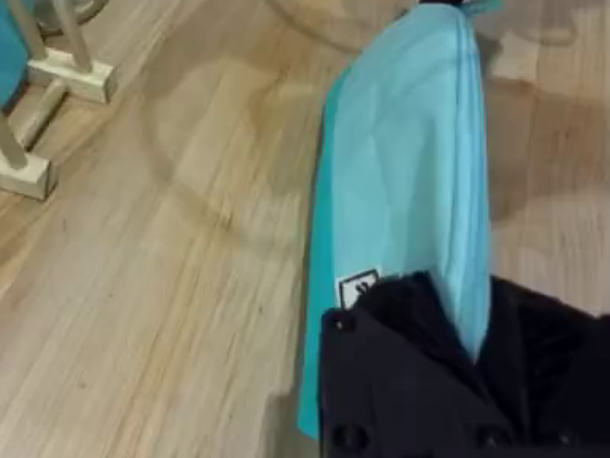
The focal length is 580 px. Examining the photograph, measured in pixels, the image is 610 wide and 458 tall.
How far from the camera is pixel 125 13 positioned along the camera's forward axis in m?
0.358

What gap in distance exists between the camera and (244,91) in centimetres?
33.6

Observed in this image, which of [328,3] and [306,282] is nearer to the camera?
[306,282]

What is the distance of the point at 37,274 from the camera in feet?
0.876

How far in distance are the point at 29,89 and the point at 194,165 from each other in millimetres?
100

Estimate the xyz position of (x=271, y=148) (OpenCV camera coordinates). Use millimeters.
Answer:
(-18, -44, 318)

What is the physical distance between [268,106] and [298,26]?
0.233 ft

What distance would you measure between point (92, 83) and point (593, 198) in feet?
0.921

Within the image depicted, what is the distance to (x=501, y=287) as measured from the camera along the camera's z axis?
0.176m

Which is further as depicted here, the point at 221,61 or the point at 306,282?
the point at 221,61

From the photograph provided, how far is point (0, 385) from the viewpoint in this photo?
241 millimetres

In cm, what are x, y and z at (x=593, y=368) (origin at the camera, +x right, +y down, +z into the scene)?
(7.3, 3.5, 14.4)

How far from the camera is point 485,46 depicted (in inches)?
14.81

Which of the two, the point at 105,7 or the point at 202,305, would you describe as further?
the point at 105,7

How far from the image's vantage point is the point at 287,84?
34.2 centimetres

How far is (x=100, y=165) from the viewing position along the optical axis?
30.0 centimetres

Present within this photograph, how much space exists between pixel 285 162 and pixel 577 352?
0.195m

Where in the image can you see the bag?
(403, 160)
